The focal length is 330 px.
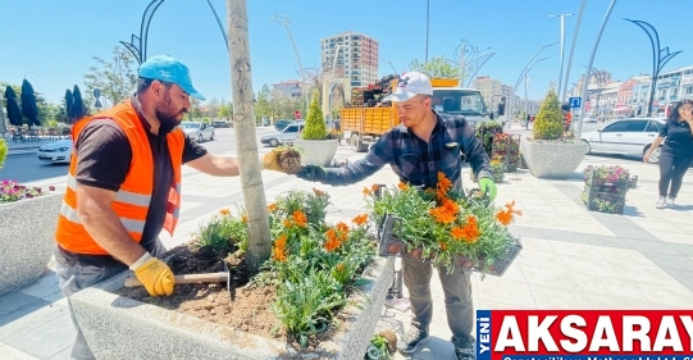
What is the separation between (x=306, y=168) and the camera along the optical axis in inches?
89.7

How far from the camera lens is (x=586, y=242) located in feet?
14.6

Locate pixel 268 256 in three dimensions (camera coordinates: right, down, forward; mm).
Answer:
(-439, 426, 1835)

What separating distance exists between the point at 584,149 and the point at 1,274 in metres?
10.6

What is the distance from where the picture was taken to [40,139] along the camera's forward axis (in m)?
27.1

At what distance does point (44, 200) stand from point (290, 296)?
3014 mm

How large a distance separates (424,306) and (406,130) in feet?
4.21

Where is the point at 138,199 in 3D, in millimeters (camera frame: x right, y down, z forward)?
(-1009, 92, 1557)

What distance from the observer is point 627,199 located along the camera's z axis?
675 centimetres

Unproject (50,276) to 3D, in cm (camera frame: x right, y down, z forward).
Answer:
(-301, 97, 323)

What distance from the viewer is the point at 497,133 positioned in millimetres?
9613

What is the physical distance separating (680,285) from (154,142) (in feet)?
15.4

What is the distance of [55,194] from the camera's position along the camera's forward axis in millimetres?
3042

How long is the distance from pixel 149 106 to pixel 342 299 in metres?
1.32

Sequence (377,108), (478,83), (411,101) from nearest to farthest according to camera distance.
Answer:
(411,101) < (377,108) < (478,83)

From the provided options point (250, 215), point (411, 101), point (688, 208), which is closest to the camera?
point (250, 215)

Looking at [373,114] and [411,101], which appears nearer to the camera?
[411,101]

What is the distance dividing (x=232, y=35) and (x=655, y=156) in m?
14.6

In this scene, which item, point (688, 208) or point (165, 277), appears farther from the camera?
point (688, 208)

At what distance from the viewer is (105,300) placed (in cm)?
140

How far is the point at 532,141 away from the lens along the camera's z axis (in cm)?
861

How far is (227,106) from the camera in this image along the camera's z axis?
206ft

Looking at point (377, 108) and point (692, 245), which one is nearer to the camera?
point (692, 245)
